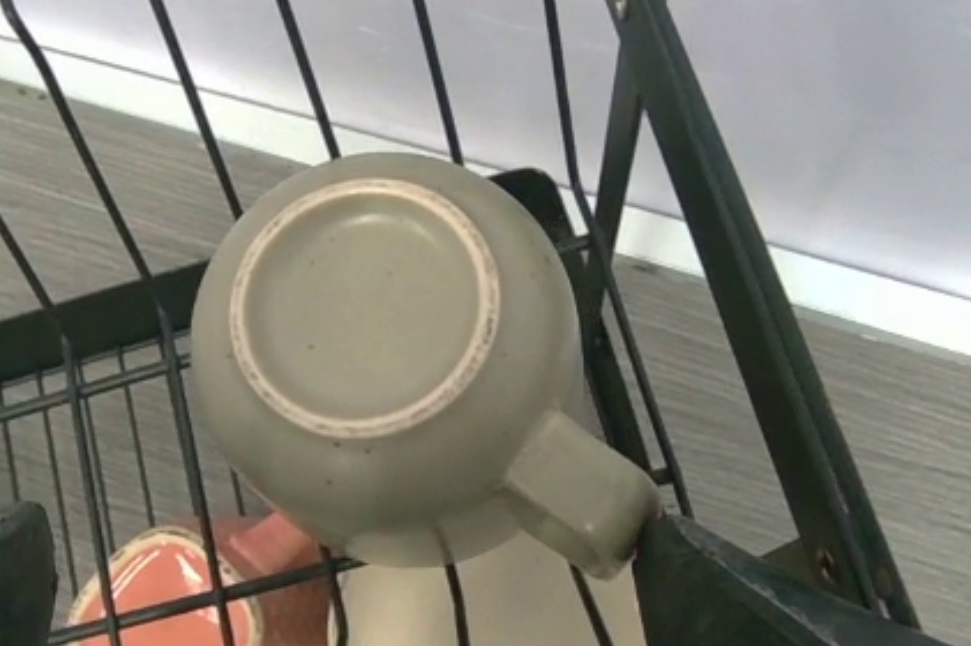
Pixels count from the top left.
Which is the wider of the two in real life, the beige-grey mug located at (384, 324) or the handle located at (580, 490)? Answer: The beige-grey mug
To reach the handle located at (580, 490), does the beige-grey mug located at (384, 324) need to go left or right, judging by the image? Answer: Right
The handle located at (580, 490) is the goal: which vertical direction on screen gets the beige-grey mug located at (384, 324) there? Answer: Down
